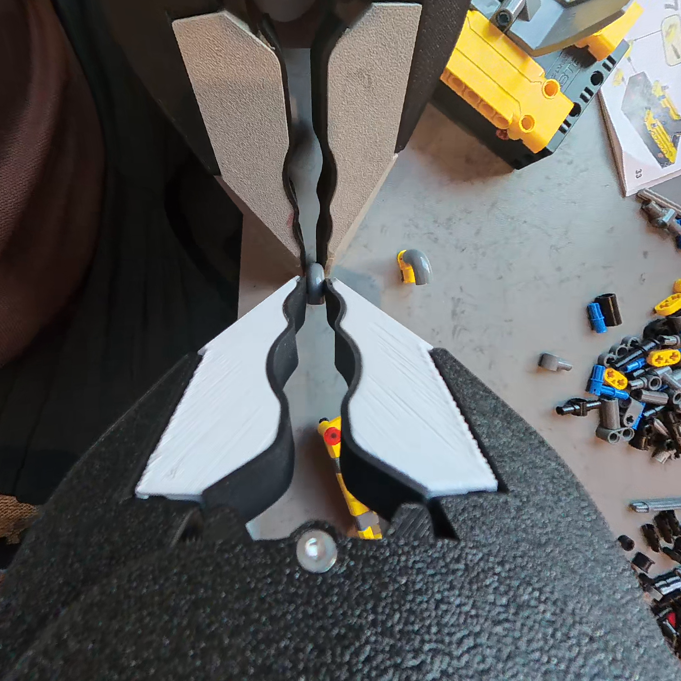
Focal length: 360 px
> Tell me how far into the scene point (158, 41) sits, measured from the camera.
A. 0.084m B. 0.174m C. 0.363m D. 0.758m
A
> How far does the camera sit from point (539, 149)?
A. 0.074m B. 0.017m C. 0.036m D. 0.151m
D
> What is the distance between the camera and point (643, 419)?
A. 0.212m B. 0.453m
A
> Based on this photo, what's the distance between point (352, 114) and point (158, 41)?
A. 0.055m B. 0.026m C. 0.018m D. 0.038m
A
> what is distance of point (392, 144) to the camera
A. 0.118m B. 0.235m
A
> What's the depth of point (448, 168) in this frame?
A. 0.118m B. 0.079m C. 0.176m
C
